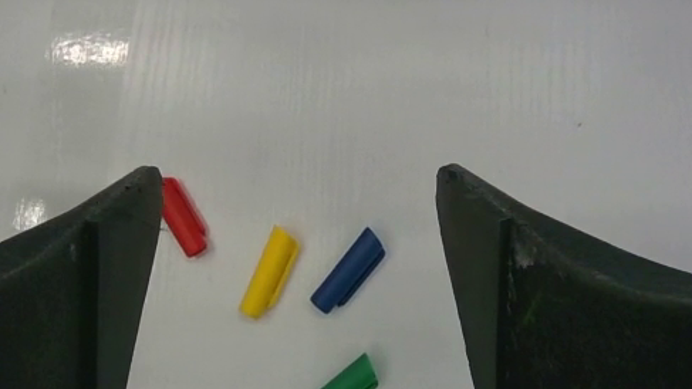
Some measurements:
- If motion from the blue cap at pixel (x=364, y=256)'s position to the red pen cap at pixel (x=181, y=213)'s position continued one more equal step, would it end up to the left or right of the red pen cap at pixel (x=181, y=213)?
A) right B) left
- B
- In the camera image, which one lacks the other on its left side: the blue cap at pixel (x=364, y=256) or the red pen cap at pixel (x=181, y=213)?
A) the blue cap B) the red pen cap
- B
